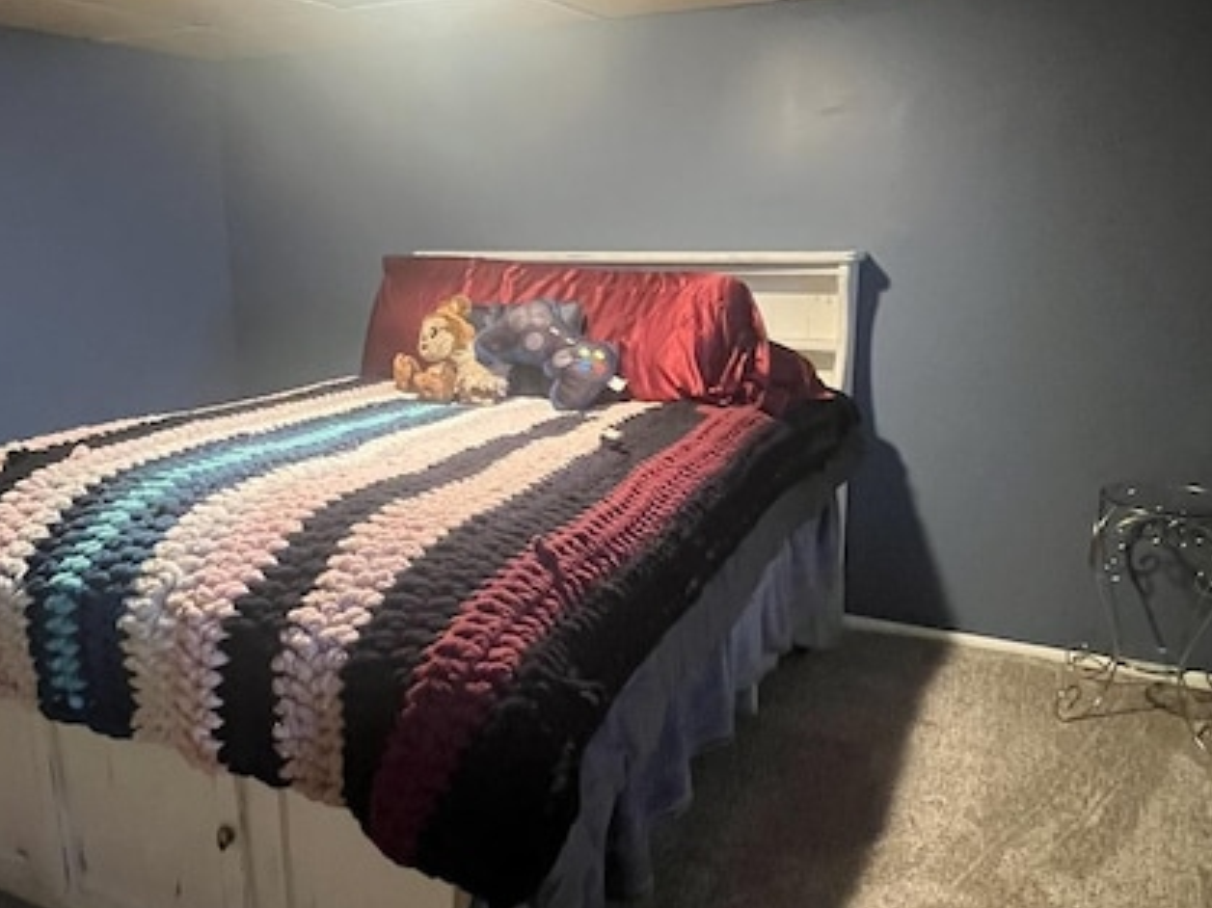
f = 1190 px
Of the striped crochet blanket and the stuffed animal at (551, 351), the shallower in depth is the striped crochet blanket.
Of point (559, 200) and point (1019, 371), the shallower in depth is point (1019, 371).
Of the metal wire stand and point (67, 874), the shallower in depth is point (67, 874).
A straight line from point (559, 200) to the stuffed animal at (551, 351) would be 2.3 feet long.
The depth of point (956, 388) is 10.7 feet.
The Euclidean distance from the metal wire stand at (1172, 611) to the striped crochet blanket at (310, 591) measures 7.6 feet.
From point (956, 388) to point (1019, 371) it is 0.6 feet.
